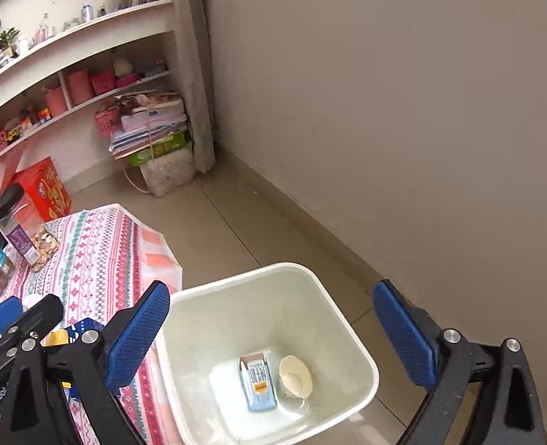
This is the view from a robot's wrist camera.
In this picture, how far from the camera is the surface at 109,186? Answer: 107.0 cm.
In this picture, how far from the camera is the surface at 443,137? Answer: 30.1 cm.
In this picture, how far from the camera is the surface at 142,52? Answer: 83.6 cm.
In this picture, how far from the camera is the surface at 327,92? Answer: 46.2 cm.
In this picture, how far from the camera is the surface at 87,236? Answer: 42.2 cm.
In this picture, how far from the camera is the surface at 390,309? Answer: 8.7 cm.
